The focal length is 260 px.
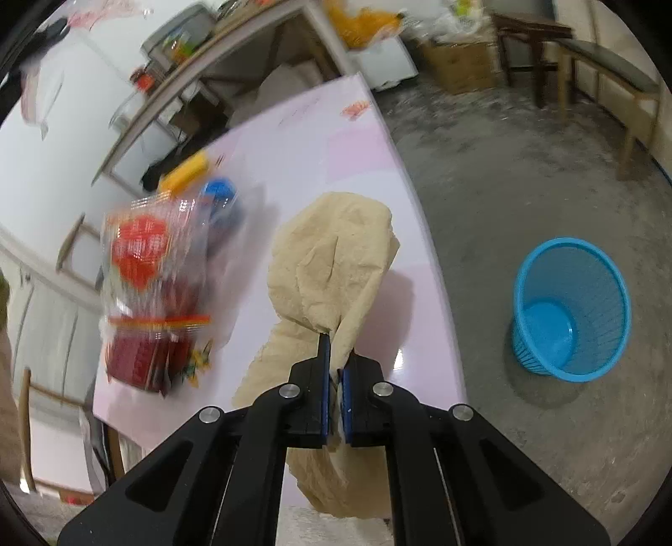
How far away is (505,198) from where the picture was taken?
627mm

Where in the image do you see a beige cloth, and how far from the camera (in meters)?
(332, 260), 0.118 meters

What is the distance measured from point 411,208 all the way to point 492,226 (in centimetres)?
57.8

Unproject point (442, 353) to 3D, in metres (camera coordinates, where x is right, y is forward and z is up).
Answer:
(0.061, 0.131, -0.043)

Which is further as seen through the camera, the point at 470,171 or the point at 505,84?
the point at 505,84

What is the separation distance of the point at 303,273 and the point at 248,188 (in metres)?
0.253

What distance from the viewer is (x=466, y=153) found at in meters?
0.768

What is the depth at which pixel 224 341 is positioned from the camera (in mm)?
208

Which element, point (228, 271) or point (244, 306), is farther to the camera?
point (228, 271)

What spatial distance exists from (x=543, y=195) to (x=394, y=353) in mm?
789

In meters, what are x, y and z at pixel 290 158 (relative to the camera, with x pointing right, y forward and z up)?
(-0.055, 0.305, 0.149)

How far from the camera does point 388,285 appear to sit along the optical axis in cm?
16.7

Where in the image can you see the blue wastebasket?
(571, 311)

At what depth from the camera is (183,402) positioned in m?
0.196

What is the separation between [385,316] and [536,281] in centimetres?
42.1

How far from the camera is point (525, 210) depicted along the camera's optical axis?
58.0 cm

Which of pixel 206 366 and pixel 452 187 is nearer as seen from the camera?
pixel 206 366

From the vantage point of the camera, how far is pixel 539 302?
44.6 cm

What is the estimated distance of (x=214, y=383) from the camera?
19.1cm
